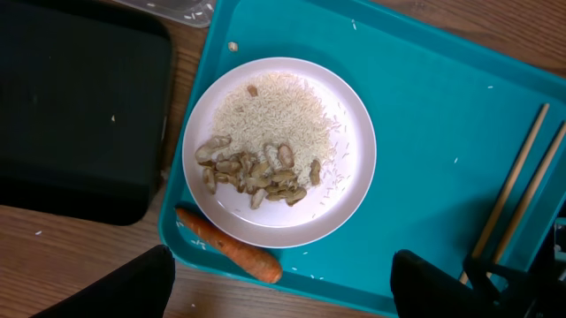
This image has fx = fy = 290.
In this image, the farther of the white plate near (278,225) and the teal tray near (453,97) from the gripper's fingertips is the teal tray.
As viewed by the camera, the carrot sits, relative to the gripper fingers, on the left.
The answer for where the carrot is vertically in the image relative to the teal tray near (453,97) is down.
